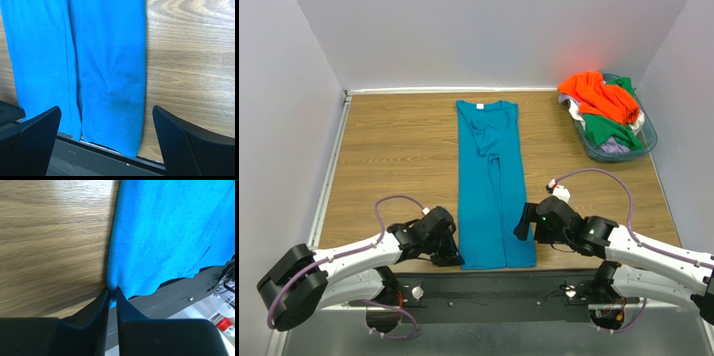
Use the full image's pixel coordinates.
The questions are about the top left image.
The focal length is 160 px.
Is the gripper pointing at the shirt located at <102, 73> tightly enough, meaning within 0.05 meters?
Yes
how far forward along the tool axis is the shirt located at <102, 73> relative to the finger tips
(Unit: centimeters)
About 6.9 centimeters.
